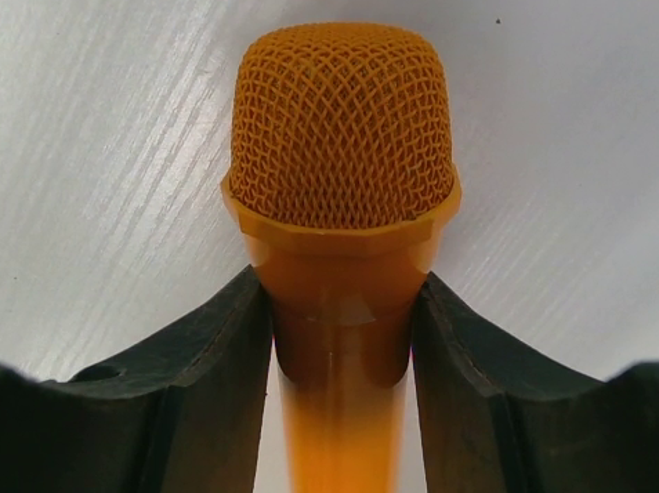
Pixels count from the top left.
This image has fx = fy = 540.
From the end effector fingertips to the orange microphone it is 2.3 inches.
